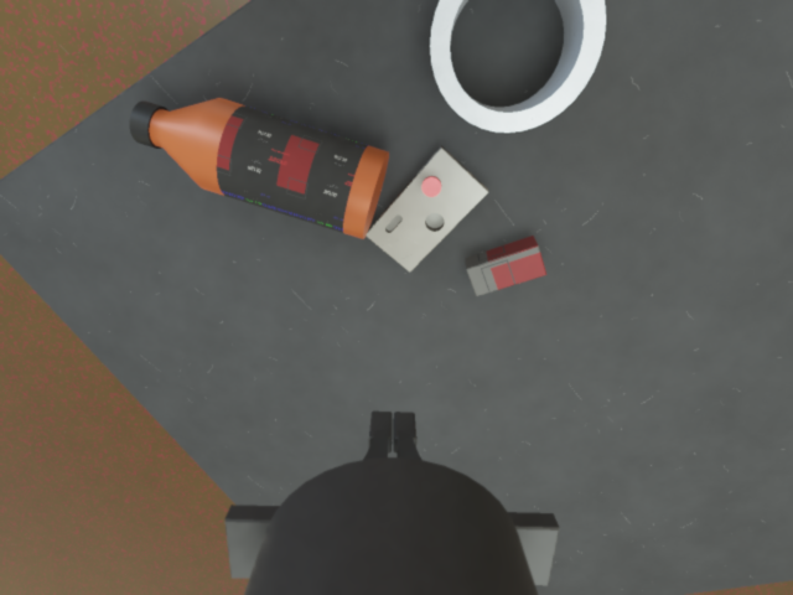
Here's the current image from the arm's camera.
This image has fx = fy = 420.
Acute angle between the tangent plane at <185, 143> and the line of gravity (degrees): 60
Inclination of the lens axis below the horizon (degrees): 61
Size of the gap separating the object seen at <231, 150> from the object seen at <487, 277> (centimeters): 8.5
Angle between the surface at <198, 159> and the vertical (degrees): 85
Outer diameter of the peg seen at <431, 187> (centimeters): 1.5
